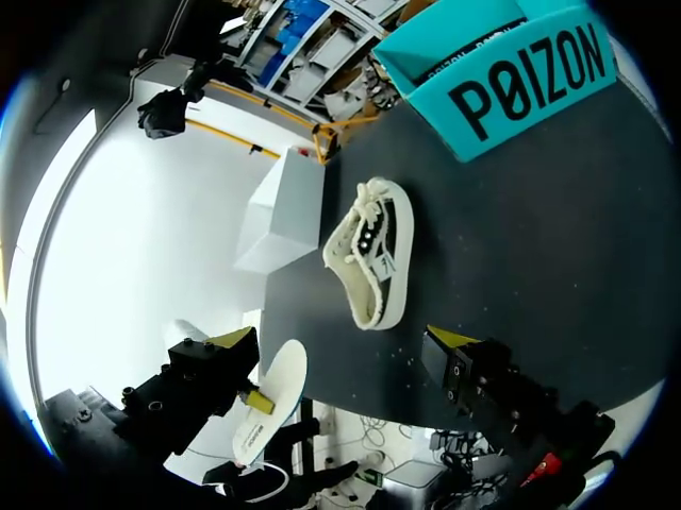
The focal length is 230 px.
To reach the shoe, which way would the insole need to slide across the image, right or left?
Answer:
right
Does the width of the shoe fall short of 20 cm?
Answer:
Yes
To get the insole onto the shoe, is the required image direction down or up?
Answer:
up
